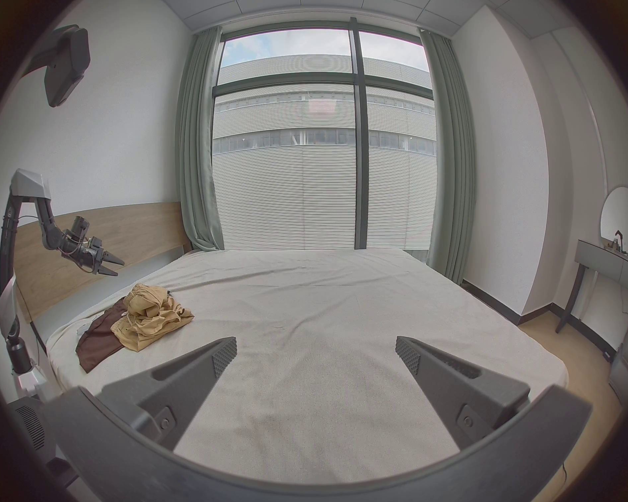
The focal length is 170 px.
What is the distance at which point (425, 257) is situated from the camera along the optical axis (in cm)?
150.3

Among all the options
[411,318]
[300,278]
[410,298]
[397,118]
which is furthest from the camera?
[397,118]

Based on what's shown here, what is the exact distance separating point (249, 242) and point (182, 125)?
50.14 inches

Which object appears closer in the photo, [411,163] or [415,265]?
[415,265]

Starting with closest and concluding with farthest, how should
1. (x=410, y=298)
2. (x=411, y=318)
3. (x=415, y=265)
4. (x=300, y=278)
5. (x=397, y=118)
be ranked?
1. (x=411, y=318)
2. (x=410, y=298)
3. (x=300, y=278)
4. (x=415, y=265)
5. (x=397, y=118)

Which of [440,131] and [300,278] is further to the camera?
[440,131]

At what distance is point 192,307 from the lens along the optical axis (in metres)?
0.608

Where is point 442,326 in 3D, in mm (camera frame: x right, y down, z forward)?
(434, 255, 467)

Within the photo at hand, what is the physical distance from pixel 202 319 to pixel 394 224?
5.049ft

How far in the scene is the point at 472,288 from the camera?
136.8cm

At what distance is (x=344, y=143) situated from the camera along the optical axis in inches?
54.53

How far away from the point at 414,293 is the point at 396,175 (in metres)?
1.109

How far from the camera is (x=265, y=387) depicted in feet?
1.045

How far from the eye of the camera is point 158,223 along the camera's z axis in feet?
3.433

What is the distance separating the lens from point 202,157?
1.210 metres

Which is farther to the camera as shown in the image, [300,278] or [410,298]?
[300,278]

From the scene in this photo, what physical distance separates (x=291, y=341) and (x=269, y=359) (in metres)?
0.087

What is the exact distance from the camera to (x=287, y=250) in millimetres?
1470

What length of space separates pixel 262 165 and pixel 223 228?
682mm

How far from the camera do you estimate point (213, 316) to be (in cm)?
56.2

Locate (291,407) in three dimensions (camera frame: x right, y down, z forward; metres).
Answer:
(-0.048, 0.321, 0.273)

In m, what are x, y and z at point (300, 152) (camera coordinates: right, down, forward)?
(-0.121, -0.864, 1.388)

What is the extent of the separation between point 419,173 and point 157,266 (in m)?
2.321
